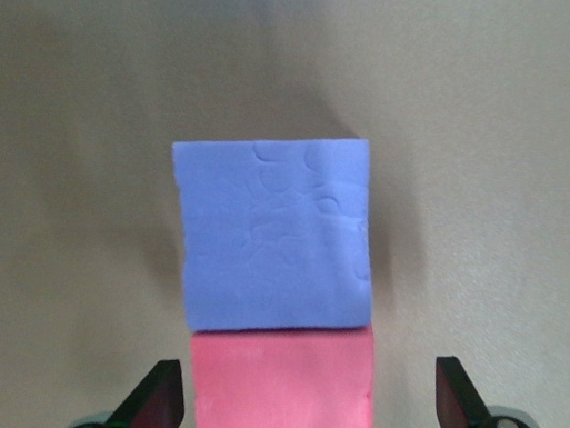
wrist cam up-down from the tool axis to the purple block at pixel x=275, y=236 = Up by 5.4 centimeters
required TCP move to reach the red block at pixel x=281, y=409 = Left by 0.8 centimeters; down by 0.2 centimeters; back by 2.7 centimeters
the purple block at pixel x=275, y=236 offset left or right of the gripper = Left by 0.9 centimeters
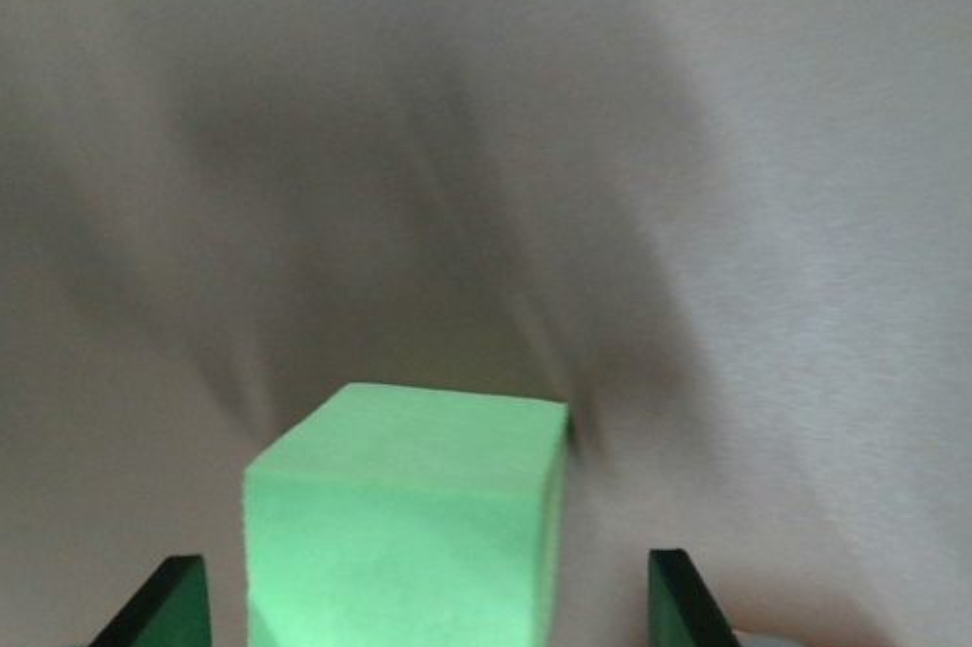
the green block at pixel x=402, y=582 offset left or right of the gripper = Left by 0.4 centimeters
